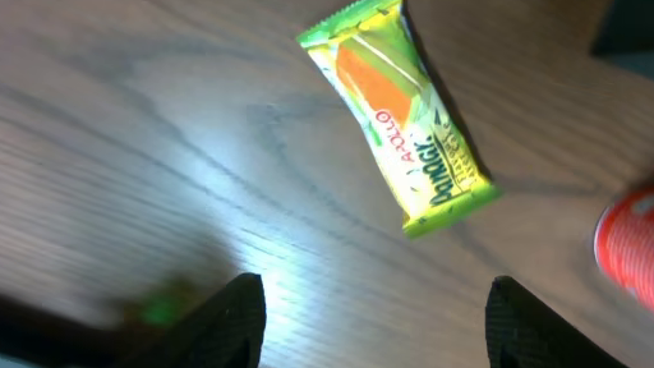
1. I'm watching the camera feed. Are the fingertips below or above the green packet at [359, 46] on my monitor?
Below
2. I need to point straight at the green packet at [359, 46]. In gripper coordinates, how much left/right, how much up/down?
0.006 metres left, 0.027 metres up
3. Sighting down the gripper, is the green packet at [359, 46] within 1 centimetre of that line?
No
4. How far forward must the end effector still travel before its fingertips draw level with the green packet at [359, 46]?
0.140 metres
